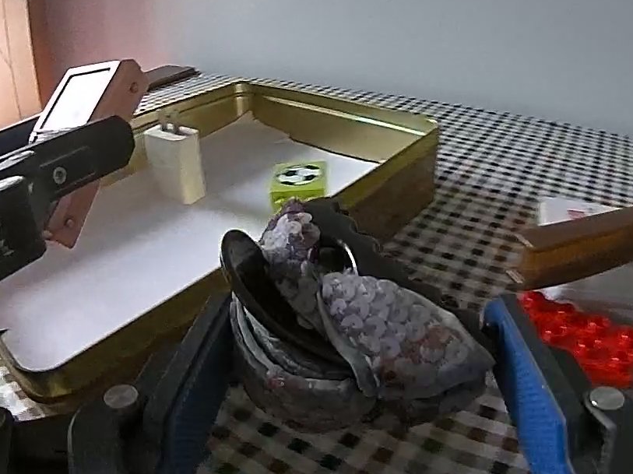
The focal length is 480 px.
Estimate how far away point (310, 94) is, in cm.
37.0
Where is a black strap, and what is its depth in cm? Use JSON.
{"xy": [356, 327], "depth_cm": 9.5}
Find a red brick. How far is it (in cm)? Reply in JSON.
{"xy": [585, 335], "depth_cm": 17.4}
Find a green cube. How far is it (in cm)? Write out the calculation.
Position in the image: (299, 180)
Endpoints: (269, 188), (325, 184)
Size in the image = sqrt((325 - 269)^2 + (188 - 184)^2) = 56 px
Actual size ≈ 3.1 cm
Distance = focal length * actual size / size in the image = 480 * 3.1 / 56 = 26.6 cm
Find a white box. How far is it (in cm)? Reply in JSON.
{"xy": [625, 290], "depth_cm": 19.5}
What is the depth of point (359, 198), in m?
0.235
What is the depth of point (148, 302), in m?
0.212
